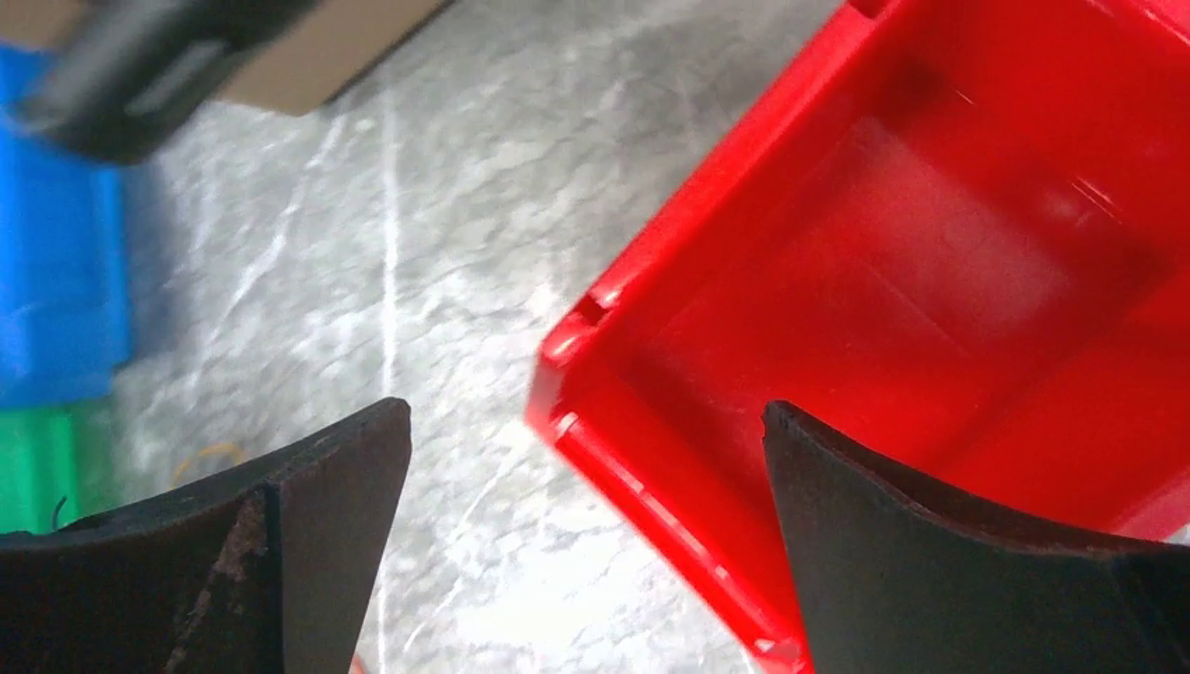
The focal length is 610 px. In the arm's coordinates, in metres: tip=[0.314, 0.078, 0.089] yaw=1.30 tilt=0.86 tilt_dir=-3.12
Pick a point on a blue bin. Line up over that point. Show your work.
Blue bin: at (63, 288)
Where the gripper would land: (657, 374)
Offset right in the picture ~ -0.246 m
Offset up in the picture ~ 0.032 m
Picture right, in the arm's axes = (cos(yaw), sin(yaw)) = (cos(1.30), sin(1.30)) = (0.267, 0.964)
Picture up, in the arm's axes = (-sin(yaw), cos(yaw)) = (-0.964, 0.267)
Move = offset right * picture right + offset up * picture up = -0.246 * (0.267, 0.964) + 0.032 * (-0.964, 0.267) = (-0.097, -0.229) m
New position = tip + move = (0.314, 0.078) + (-0.097, -0.229) = (0.217, -0.151) m
Distance to move = sqrt((-0.097)**2 + (-0.229)**2) = 0.249 m
Lined up before the move (within 0.02 m)? 0.249 >= 0.02, so no
